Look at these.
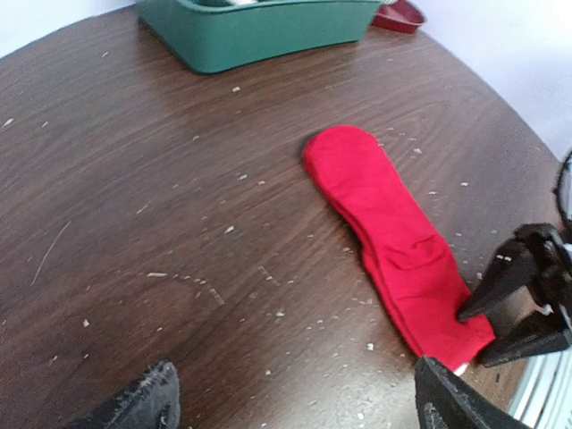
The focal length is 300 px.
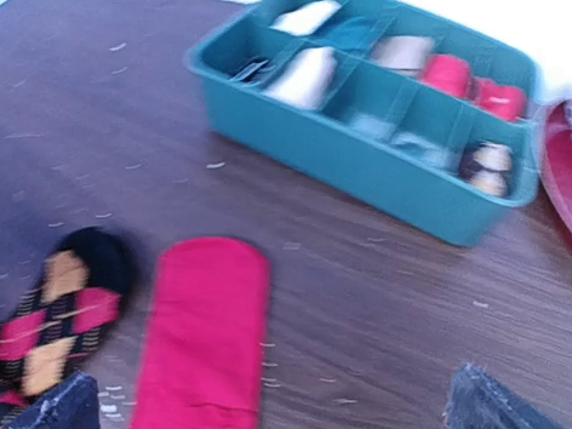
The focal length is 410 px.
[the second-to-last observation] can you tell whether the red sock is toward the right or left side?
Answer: right
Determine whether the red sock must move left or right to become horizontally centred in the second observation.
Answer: right
